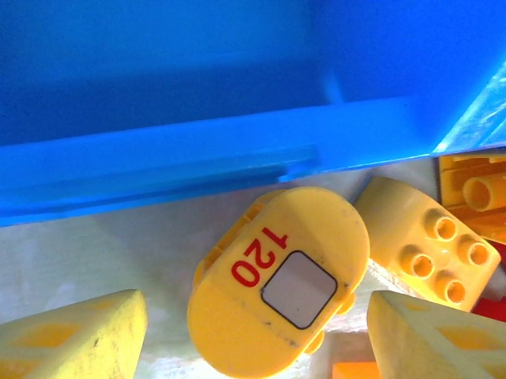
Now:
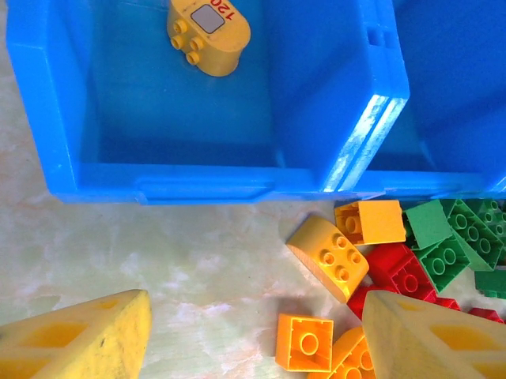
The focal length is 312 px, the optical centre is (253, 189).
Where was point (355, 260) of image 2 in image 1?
[475, 256]
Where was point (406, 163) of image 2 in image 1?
out of view
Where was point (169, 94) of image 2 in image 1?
out of view
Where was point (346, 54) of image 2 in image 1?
out of view
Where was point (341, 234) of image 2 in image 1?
[442, 211]
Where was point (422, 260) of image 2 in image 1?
out of view
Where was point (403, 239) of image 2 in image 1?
out of view
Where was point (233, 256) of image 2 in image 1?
hidden
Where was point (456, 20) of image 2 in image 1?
out of view
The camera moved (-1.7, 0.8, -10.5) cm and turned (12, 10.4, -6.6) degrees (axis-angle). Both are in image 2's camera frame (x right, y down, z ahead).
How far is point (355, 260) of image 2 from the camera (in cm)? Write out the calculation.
In image 1: (475, 256)
Lens distortion: small
Without the rotation = (475, 256) rotated by (-12, -10.4, 6.6) degrees = (399, 339)
Disparity in y = 339 − 260 = 79 px
Pixels from centre = 339 − 189 = 150 px
Depth = (focal length × move down − pixels from centre × move ahead) ÷ disparity = (312 × 0.8 − 150 × (-10.5)) ÷ 79 = (249.6 − (-1575)) ÷ 79 = 1824.6 ÷ 79 = 23.1 cm
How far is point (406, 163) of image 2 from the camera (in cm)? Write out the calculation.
In image 1: out of view, so can't triangulate
Depth ≈ 28.7 cm
